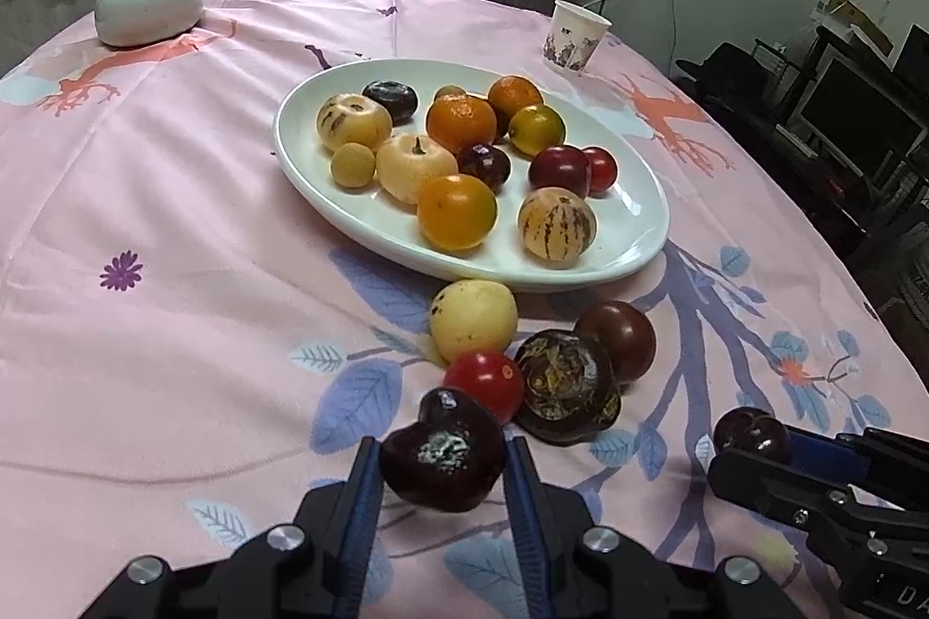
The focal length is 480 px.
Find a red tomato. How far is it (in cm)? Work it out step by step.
Pixel: (483, 374)
Edge pixels: (456, 358), (523, 402)
Size in pixels = sqrt((523 - 456)^2 + (402 - 358)^2) = 80 px
Actual size: about 3.0 cm
Depth = focal length * actual size / size in pixels = 480 * 3.0 / 80 = 18.0 cm
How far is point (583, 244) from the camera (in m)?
0.236
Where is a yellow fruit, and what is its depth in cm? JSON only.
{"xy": [471, 316], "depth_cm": 18.6}
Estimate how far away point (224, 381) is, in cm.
17.5
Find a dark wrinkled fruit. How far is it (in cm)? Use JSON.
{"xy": [564, 386], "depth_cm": 18.1}
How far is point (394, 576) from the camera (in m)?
0.143
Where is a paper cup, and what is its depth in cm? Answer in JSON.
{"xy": [576, 34], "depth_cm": 45.9}
